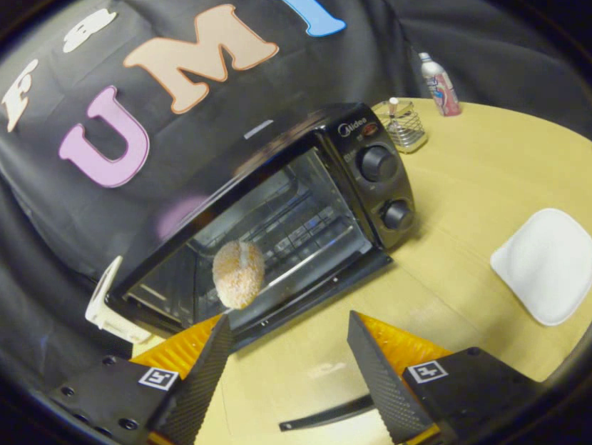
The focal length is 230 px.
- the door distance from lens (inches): 9.6
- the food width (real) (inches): 2.0
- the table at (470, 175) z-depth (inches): 10.9
